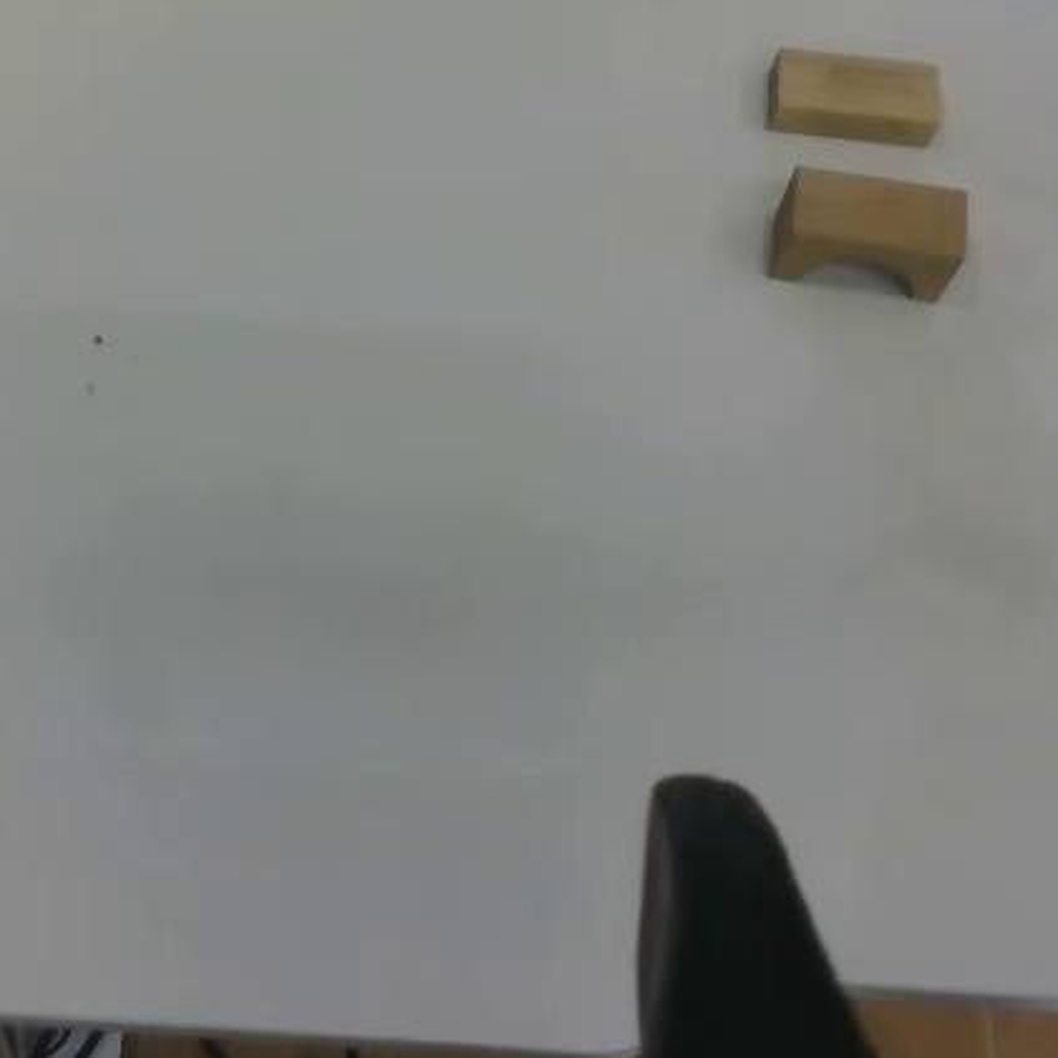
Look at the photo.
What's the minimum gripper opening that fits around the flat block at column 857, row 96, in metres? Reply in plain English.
Measured across, the flat block at column 857, row 96 comes to 0.033m.
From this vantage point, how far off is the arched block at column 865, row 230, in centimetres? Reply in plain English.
From the lens, the arched block at column 865, row 230 is about 54.7cm away.
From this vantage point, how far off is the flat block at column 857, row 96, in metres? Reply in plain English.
From where the picture was taken, the flat block at column 857, row 96 is about 0.595m away.
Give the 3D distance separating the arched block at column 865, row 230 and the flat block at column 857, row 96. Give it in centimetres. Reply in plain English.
The real-world distance between the arched block at column 865, row 230 and the flat block at column 857, row 96 is approximately 7.7cm.
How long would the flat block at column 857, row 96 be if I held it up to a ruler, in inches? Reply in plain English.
In real life, the flat block at column 857, row 96 is about 2.5in long.
